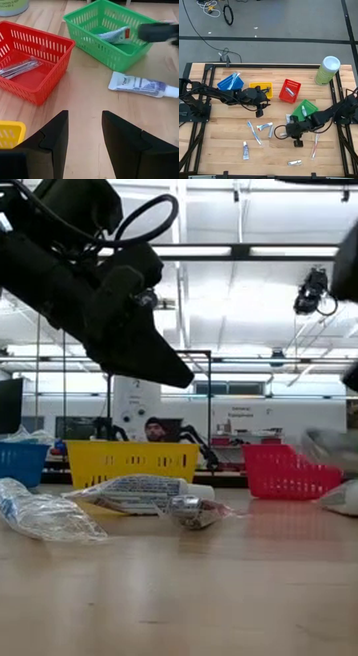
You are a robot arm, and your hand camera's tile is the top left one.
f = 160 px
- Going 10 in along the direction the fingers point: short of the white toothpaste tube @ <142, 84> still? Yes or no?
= No.
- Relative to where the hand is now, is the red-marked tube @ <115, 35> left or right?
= right
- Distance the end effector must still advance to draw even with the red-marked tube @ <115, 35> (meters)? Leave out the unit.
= 0.230
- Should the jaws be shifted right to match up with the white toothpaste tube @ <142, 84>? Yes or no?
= Yes.
